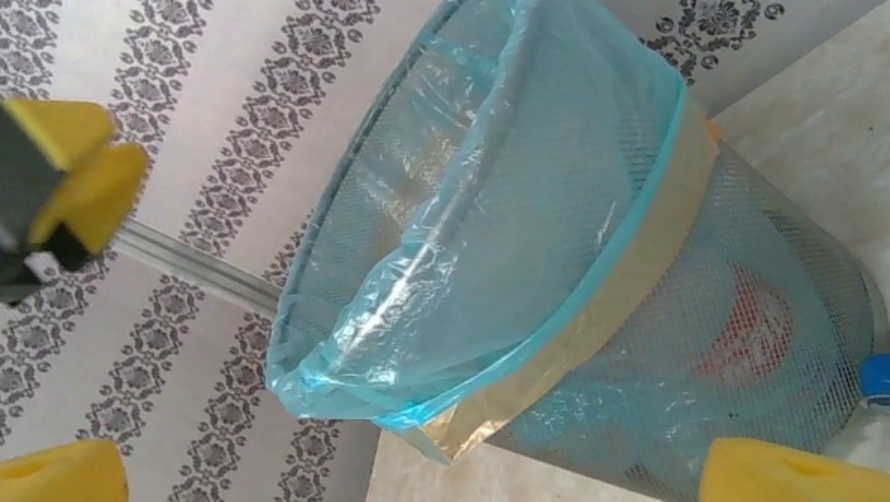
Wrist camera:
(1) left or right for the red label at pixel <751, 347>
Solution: right
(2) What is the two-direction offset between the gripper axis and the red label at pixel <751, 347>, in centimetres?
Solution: right by 15.9, then down by 8.9
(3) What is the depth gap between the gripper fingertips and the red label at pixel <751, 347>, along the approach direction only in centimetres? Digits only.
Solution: 15.6
